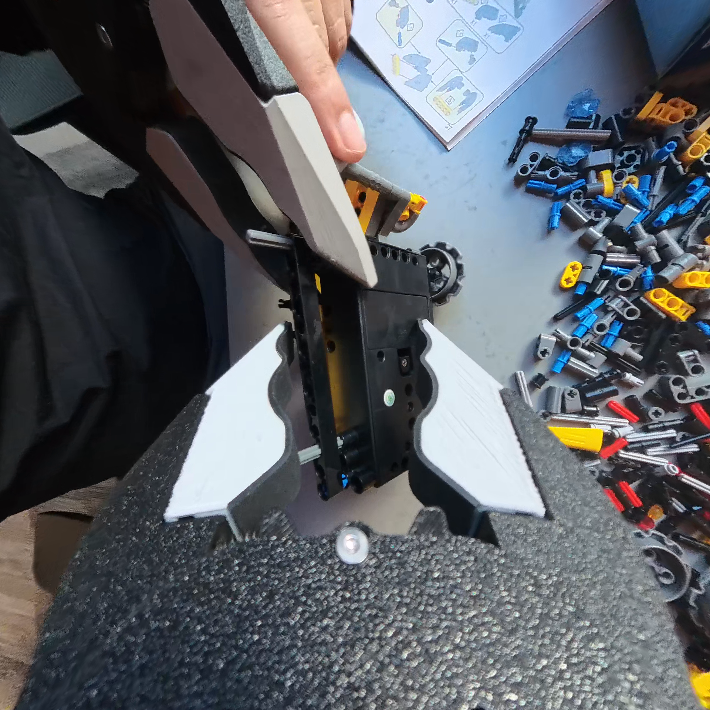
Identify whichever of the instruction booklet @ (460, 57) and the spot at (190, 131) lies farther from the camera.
The instruction booklet @ (460, 57).
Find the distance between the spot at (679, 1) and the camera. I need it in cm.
13.9 cm.
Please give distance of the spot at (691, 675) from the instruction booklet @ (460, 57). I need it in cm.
39.2 cm.
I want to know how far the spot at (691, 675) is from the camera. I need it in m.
0.168 m.
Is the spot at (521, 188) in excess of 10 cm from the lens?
Yes.
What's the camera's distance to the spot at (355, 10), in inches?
7.9 in.
